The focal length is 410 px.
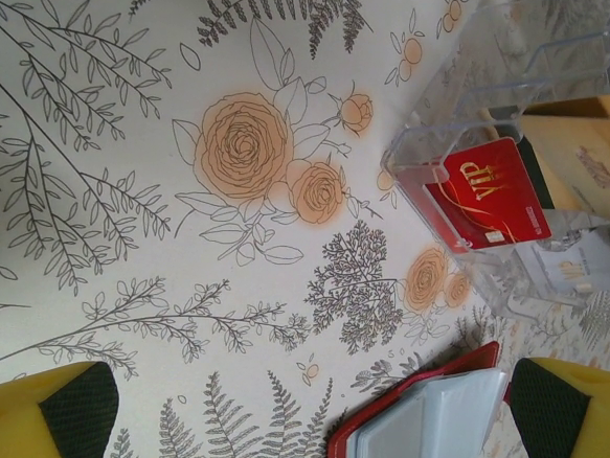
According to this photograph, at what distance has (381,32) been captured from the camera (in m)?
0.177

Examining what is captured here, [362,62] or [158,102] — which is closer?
[158,102]

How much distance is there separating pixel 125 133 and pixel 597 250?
0.837ft

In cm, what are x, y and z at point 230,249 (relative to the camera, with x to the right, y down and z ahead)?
(-2.9, 0.8, 15.8)

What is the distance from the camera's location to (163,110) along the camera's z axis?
130 mm

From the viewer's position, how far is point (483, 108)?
7.04 inches

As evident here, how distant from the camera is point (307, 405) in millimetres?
207

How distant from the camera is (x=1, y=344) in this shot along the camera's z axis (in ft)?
0.386

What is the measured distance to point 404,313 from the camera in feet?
0.790

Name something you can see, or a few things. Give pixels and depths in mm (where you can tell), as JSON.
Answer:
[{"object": "clear plastic tray", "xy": [554, 51]}, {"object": "open card holder", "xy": [426, 430], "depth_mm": 269}]

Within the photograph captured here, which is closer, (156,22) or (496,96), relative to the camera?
(156,22)

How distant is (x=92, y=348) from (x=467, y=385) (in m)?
0.230

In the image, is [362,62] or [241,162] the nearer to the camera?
[241,162]

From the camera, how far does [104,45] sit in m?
0.115

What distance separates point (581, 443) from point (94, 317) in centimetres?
13.3

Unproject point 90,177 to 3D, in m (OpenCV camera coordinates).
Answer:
(-0.064, -0.016, 0.122)

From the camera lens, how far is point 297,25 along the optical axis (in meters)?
0.151

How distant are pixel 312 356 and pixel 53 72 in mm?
157
